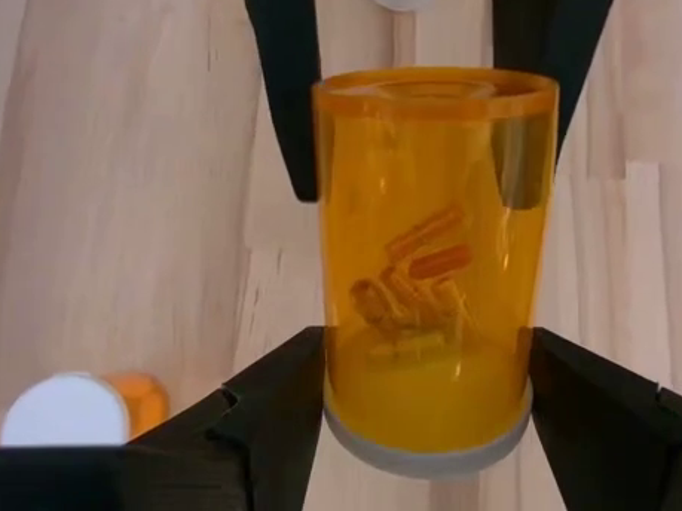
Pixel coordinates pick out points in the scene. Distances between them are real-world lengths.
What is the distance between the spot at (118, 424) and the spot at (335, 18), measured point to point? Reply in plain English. Straight line: 25.0 cm.
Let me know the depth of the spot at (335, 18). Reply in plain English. Roughly 29.8 cm.
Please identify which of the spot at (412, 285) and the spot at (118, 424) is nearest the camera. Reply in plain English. The spot at (412, 285) is nearer.
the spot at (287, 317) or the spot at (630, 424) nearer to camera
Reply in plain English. The spot at (630, 424), by the look of it.
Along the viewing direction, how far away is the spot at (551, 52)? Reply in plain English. That's 7.9 cm.
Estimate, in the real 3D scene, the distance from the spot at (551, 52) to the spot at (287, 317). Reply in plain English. It's about 21.0 cm.
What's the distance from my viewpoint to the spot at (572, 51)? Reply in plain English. 7.9 cm.
